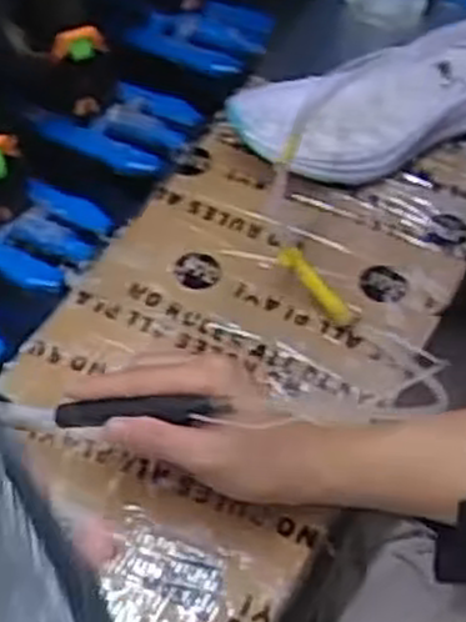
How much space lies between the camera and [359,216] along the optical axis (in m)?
0.762

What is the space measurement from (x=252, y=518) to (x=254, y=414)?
8.5 centimetres

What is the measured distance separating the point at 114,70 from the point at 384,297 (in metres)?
0.362

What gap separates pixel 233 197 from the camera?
767 millimetres

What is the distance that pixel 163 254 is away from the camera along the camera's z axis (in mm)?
725

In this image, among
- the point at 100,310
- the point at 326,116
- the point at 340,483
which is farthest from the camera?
the point at 326,116

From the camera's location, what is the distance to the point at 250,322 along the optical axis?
0.699 meters

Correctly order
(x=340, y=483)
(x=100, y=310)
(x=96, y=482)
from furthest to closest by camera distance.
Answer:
(x=100, y=310) → (x=96, y=482) → (x=340, y=483)

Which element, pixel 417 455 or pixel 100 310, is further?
pixel 100 310

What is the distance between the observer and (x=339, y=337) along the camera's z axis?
69.2 centimetres

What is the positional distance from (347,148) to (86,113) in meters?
0.239

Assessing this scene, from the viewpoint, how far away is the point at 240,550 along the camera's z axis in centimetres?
60.1

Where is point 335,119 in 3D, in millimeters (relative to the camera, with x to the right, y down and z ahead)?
(81, -153, 783)

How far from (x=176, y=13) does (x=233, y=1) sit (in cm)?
6.6

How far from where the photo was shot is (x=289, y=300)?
0.708m

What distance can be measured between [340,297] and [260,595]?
22.6cm

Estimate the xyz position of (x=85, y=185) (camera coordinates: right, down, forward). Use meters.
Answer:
(-0.128, -0.109, 0.844)

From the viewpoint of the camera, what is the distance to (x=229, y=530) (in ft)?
1.987

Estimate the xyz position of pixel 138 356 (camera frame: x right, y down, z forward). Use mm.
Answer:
(-66, 31, 679)

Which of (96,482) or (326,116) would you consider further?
(326,116)

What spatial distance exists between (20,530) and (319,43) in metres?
0.676

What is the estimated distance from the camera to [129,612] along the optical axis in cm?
57.3

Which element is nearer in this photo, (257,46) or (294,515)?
(294,515)
